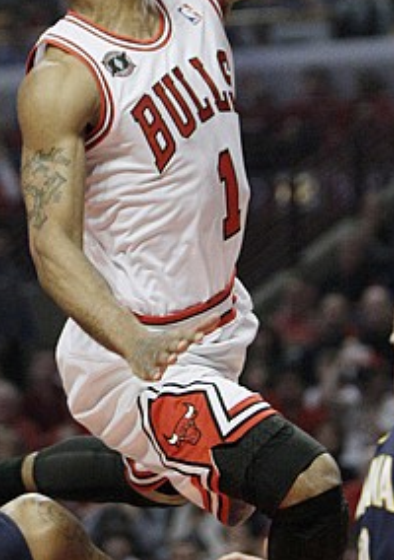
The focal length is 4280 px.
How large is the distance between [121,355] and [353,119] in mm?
24933

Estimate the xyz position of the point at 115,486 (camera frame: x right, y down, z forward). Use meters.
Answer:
(-0.19, 0.48, 9.92)

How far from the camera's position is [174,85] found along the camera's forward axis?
955 centimetres

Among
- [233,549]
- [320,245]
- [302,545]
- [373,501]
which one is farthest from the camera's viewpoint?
[320,245]

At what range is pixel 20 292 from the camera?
3087cm

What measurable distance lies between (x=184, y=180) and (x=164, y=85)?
22cm

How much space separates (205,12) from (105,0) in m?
0.32

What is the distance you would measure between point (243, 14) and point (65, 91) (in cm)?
2914

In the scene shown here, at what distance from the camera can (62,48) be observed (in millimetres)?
9542

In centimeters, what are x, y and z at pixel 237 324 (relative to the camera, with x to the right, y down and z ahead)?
(9, 10, 965)

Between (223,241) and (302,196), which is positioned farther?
(302,196)

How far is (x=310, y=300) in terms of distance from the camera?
29023 millimetres

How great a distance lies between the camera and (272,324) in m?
28.8

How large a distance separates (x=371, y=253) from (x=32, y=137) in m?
20.1

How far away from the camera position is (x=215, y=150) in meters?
9.60

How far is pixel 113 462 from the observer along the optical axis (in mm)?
9922

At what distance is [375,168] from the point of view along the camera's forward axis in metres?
32.7

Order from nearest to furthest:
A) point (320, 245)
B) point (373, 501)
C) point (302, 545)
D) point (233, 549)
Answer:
point (302, 545)
point (373, 501)
point (233, 549)
point (320, 245)

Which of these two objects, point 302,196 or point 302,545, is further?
point 302,196

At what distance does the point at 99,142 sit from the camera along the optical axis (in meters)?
9.46

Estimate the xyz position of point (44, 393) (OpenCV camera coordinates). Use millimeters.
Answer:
(-990, 734, 27778)

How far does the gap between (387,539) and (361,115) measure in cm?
2273

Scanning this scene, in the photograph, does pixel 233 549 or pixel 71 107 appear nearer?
pixel 71 107
